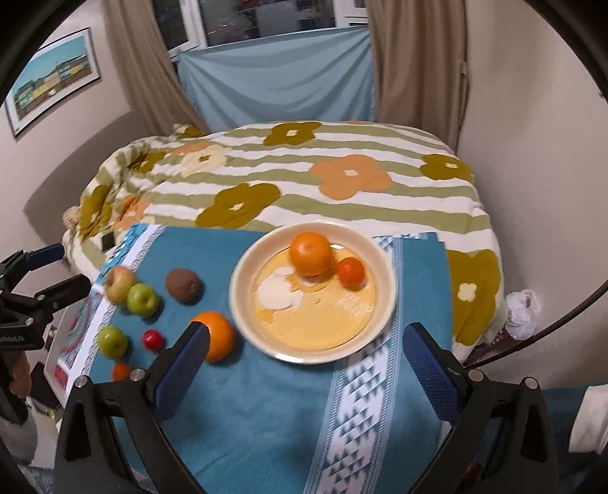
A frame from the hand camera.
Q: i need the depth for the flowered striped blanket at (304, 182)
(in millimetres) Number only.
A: 764
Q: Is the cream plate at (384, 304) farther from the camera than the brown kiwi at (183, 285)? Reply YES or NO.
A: NO
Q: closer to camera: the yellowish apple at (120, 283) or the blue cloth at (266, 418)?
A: blue cloth
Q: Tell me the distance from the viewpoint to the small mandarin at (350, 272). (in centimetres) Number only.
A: 27.7
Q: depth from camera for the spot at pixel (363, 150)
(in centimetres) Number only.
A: 85.6
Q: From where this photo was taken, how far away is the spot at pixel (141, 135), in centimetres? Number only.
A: 122.2
